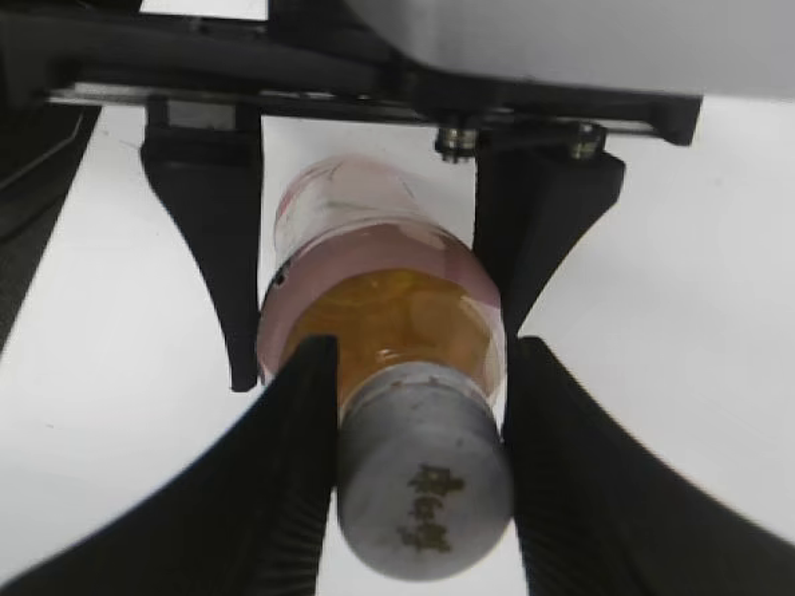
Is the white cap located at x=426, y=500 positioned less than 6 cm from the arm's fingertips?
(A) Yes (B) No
A
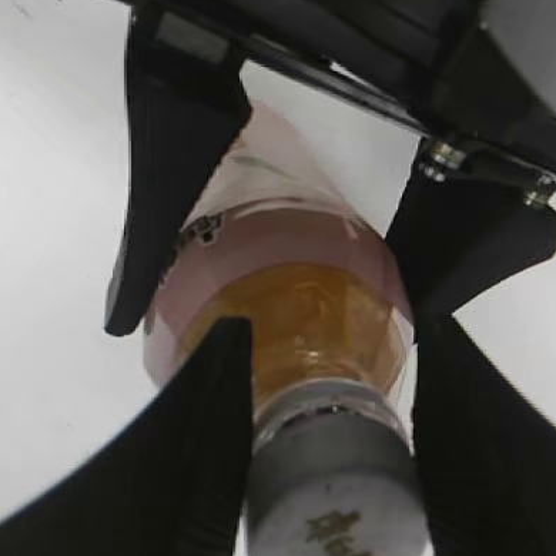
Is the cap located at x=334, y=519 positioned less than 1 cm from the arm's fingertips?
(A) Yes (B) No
B
